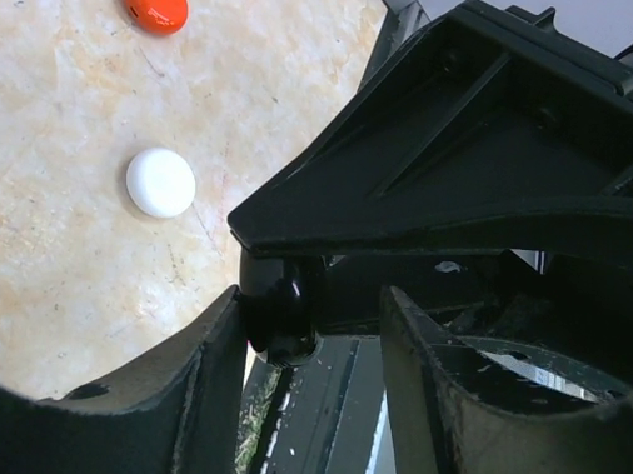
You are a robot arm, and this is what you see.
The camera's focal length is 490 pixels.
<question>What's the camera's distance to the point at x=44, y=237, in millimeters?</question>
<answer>Roughly 289 millimeters.</answer>
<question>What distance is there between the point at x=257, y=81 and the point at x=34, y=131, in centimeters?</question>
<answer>Roughly 20.6 centimeters.</answer>
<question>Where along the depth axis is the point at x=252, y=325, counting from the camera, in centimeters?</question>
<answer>Roughly 13.2 centimeters.</answer>
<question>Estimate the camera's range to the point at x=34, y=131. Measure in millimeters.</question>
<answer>Roughly 296 millimeters.</answer>
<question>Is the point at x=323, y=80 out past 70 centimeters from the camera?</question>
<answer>No.</answer>
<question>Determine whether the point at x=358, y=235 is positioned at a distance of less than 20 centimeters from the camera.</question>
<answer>Yes.</answer>
